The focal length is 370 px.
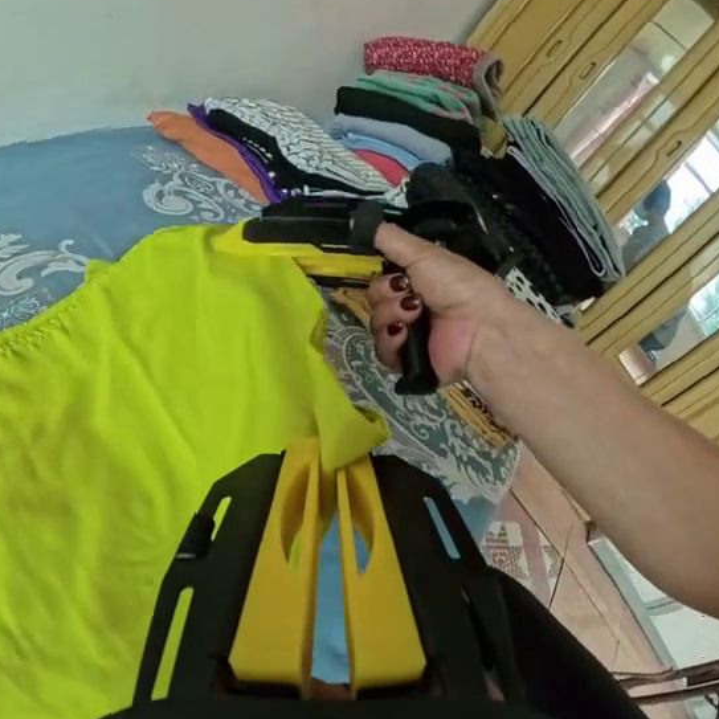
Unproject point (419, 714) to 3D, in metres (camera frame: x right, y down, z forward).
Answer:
(0.011, 0.052, 0.038)

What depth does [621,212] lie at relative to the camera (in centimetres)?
119.2

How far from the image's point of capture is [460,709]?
3.9 centimetres

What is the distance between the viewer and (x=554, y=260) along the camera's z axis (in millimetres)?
797

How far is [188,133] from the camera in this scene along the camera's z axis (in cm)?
69.7

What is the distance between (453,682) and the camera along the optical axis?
47 millimetres

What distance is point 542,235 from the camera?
796 millimetres

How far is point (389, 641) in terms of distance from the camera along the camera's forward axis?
56mm

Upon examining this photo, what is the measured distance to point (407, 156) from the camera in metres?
0.978

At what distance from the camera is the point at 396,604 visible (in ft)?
0.210
